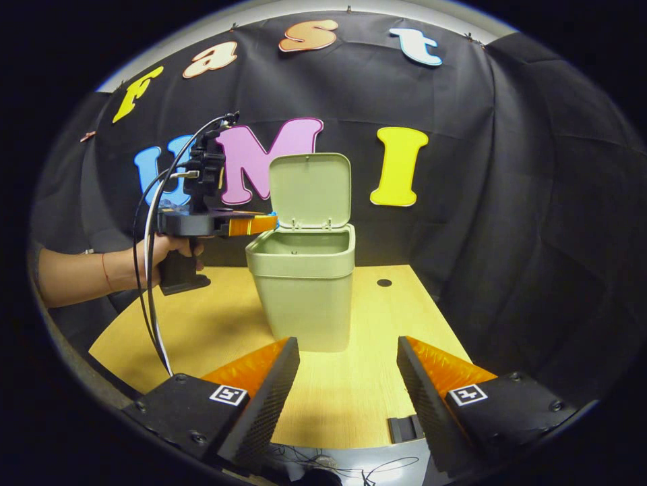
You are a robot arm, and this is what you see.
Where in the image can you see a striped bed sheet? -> The camera can't see the striped bed sheet from here.
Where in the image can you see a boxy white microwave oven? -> I don't see a boxy white microwave oven.
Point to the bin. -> (x=304, y=290)
